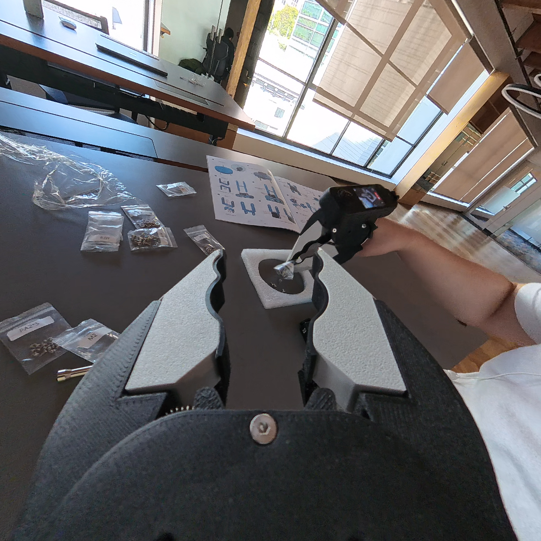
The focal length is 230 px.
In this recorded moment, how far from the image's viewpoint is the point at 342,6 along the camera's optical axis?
2794mm

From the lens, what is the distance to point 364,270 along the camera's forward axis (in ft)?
1.77

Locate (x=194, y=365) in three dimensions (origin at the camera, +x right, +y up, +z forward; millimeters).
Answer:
(-23, -28, 67)

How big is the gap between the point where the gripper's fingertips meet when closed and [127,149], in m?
0.50

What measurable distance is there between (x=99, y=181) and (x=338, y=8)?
4.07 meters

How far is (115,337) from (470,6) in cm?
559.8

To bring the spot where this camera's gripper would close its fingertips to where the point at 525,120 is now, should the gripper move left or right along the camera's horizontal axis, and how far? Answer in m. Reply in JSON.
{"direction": "right", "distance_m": 5.596}

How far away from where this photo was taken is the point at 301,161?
414.9cm

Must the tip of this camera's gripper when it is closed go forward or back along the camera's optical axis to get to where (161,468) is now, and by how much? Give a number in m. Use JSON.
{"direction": "back", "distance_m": 0.108}

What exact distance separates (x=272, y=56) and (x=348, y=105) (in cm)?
152.2

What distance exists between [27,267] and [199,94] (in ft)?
4.78

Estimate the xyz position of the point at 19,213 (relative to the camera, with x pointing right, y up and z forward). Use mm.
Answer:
(-309, 71, 279)

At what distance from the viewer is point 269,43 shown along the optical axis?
9.620 feet

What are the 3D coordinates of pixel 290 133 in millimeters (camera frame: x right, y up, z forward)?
(354, 2406, 3983)

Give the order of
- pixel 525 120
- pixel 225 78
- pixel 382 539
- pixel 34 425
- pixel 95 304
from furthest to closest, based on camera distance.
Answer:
pixel 525 120
pixel 225 78
pixel 95 304
pixel 34 425
pixel 382 539

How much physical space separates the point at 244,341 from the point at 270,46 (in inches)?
158.18

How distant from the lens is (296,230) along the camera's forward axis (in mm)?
519

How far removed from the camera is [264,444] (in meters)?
0.05

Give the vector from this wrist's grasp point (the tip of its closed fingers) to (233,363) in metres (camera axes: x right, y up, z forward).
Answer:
(-0.042, -0.122, 0.110)

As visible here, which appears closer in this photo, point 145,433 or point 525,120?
point 145,433

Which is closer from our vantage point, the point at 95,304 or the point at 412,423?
the point at 412,423

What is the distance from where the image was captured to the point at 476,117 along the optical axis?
4.79 meters

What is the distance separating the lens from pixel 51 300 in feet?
0.75

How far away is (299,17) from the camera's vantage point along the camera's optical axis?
283.7 centimetres

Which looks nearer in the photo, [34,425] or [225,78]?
[34,425]

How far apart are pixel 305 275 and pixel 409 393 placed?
0.35 metres

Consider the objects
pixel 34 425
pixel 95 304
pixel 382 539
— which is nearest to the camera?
pixel 382 539
